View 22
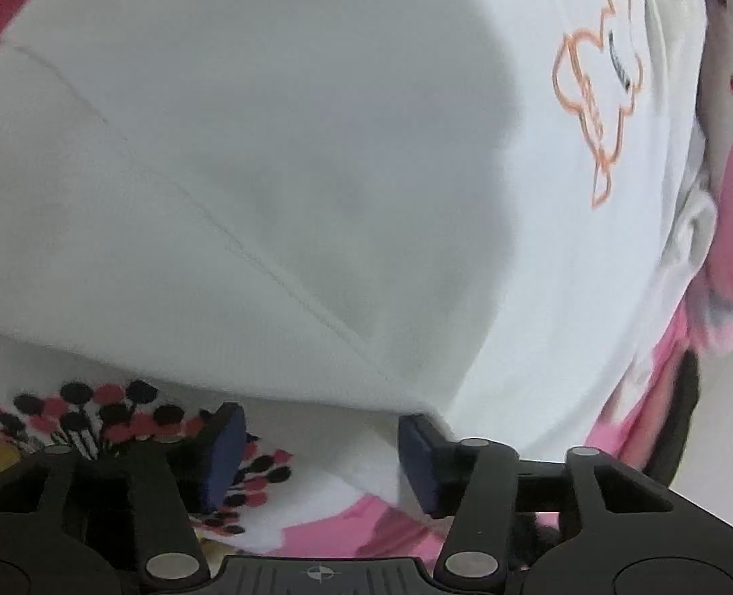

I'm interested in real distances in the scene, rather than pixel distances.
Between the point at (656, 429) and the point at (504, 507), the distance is 0.562 m.
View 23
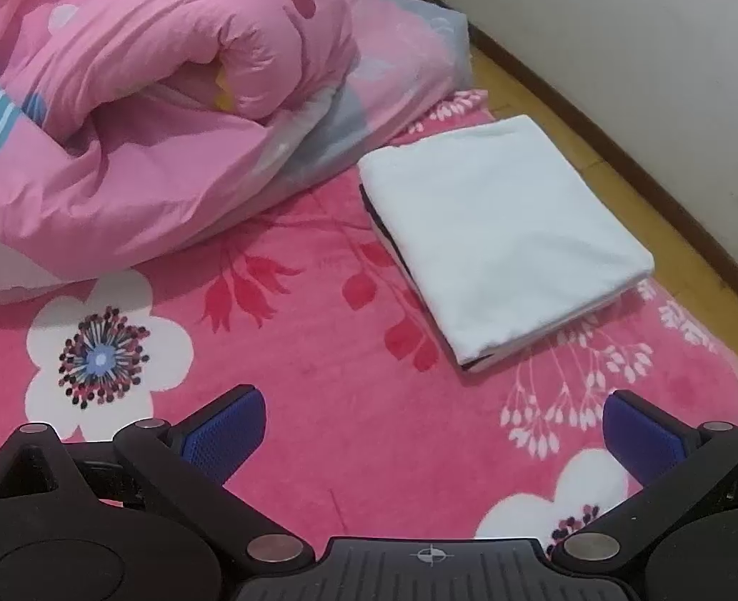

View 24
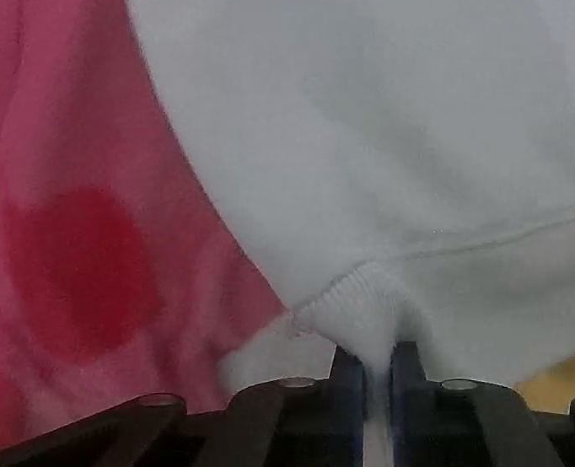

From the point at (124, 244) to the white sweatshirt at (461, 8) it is 0.129 m.
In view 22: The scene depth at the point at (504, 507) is 0.078 m.
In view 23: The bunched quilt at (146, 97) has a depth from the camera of 0.632 m.
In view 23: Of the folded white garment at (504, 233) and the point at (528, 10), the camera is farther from the point at (528, 10).
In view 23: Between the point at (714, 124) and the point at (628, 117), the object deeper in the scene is the point at (628, 117).
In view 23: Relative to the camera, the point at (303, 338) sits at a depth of 0.653 m.
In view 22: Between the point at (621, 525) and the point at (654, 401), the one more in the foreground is the point at (621, 525).
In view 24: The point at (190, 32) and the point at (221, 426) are 0.120 m apart.
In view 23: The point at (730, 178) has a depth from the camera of 1.126 m.
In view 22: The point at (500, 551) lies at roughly 0.066 m from the camera.
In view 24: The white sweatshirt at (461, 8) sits 0.192 m from the camera.
